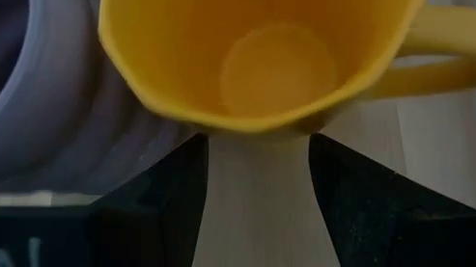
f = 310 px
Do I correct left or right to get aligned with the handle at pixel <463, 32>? I'm going with right.
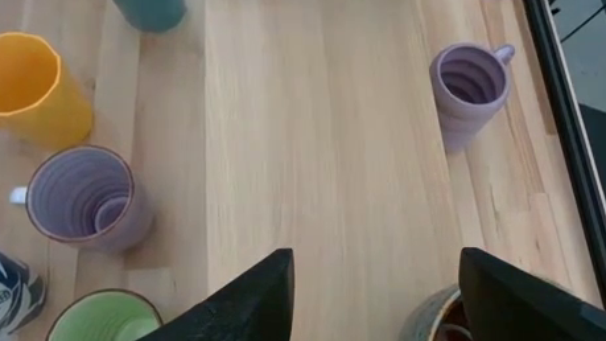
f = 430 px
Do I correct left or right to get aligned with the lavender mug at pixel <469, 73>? I'm going with right.
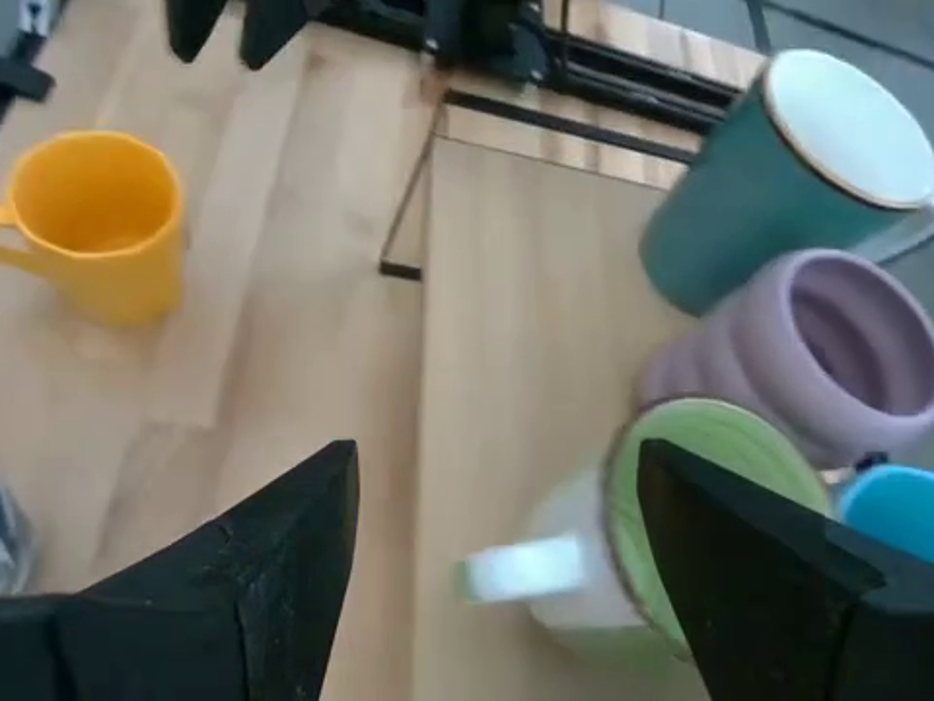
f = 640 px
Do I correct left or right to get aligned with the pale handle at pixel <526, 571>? I'm going with right.
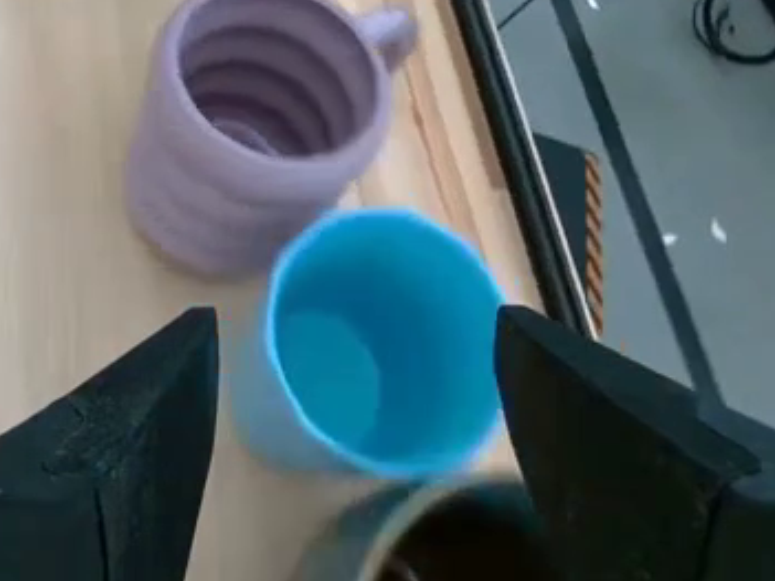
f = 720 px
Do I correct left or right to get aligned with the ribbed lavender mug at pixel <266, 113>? I'm going with left.
